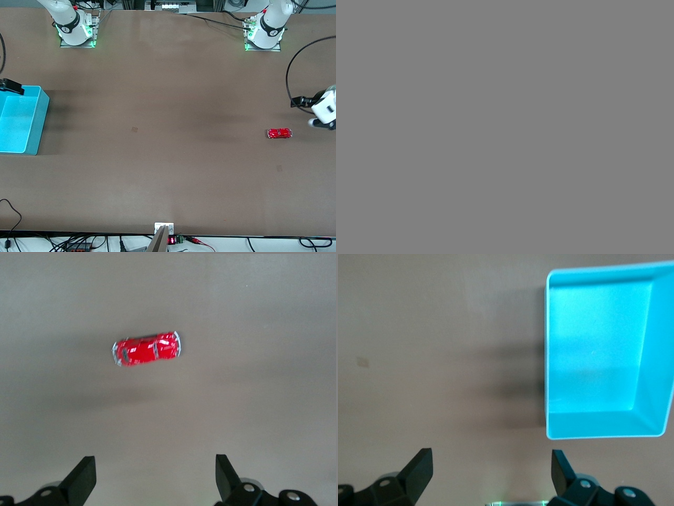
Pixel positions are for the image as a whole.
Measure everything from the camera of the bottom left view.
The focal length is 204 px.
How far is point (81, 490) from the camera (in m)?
0.13
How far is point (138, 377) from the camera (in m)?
0.39
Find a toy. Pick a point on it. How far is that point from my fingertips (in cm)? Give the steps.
Where the fingertips would meet: pixel (156, 459), depth ≈ 16.4 cm
Toy: pixel (146, 349), depth ≈ 34.3 cm
Ahead = object depth - fingertip depth = 34.3 - 16.4 = 17.9 cm
Right of the fingertips ≈ -2.9 cm
Down from the fingertips ≈ -11.7 cm
Total distance = √(ahead² + right² + down²) = √(17.9² + (-2.9)² + (-11.7)²) = 21.6 cm
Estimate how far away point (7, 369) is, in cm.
36.8
